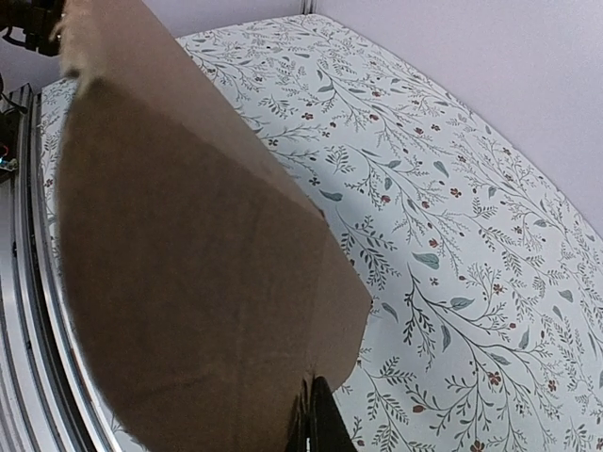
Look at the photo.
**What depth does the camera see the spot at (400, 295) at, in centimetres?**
I'd estimate 30.6 centimetres.

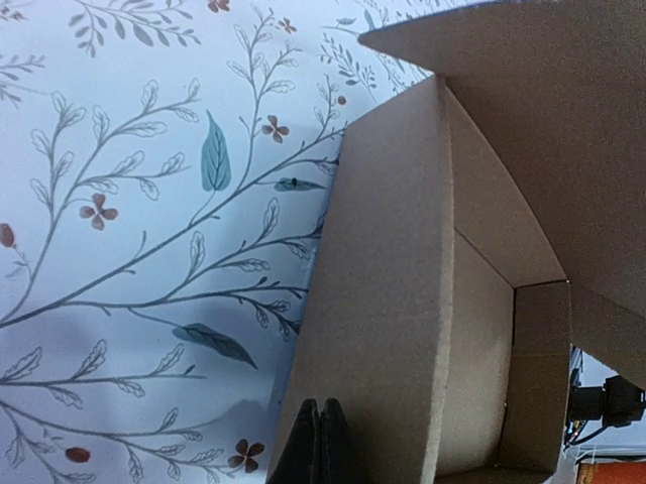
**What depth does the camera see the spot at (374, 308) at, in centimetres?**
I'd estimate 10.4 centimetres.

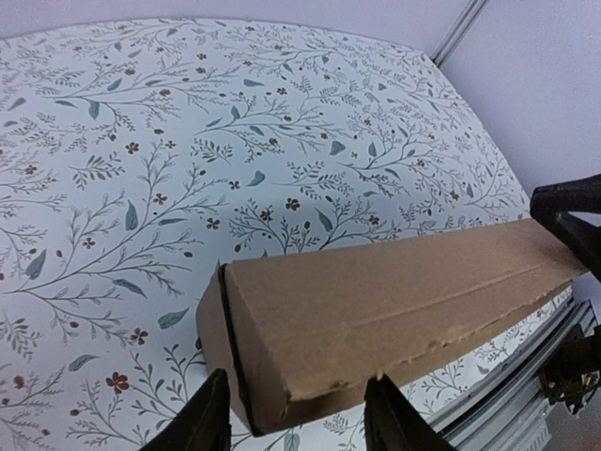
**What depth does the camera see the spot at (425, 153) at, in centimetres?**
I'd estimate 49.6 centimetres.

